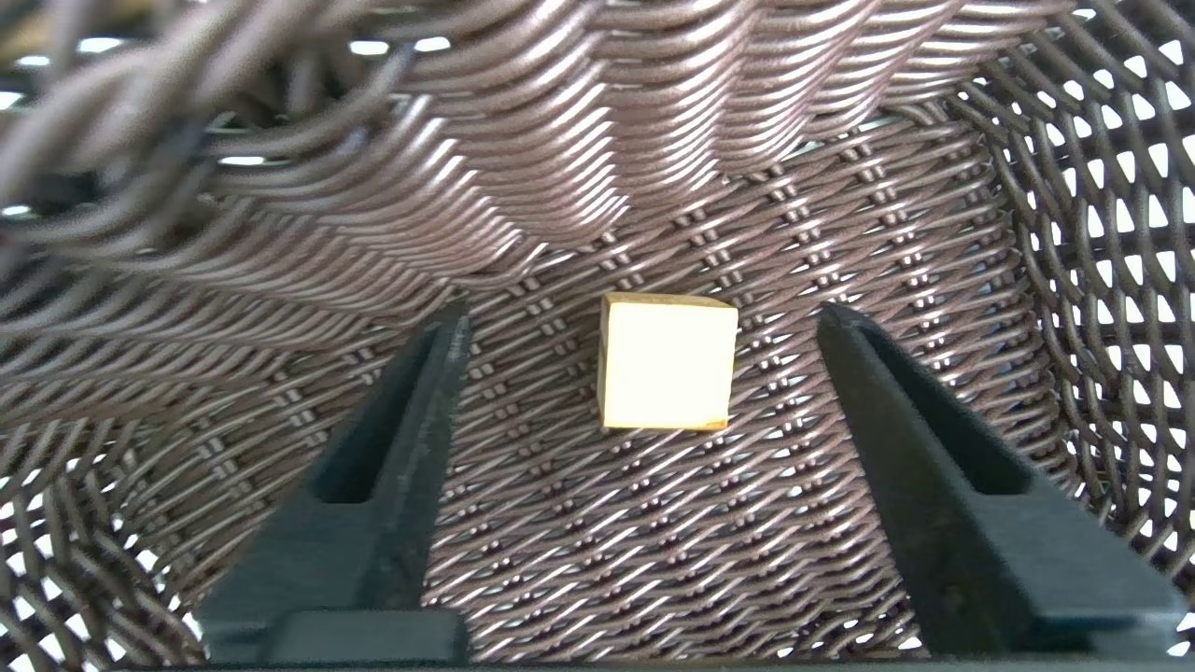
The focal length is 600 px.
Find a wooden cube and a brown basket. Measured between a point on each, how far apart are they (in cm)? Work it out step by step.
Wooden cube: at (666, 367), depth ≈ 12.3 cm
Brown basket: at (902, 157), depth ≈ 14.3 cm
Offset across the image ≈ 7.7 cm
Depth offset = 14.3 − 12.3 = 2.0 cm
Distance = √(offset across the image² + depth offset²) = √(7.7² + 2.0²) = 8.0 cm
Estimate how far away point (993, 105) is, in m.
0.136
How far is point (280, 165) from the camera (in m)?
0.068
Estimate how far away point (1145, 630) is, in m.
0.062
